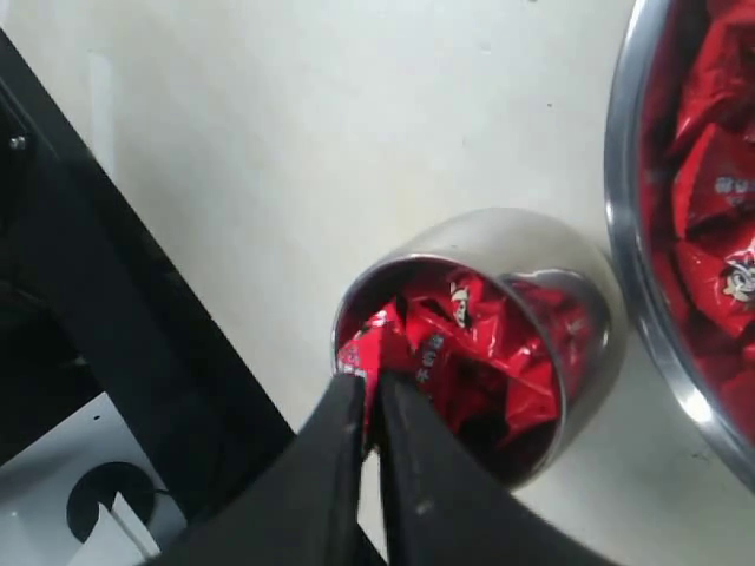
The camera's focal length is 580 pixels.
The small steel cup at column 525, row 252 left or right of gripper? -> Right
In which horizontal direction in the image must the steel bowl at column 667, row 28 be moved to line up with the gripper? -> Left
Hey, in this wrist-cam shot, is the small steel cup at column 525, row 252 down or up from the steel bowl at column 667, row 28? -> Down
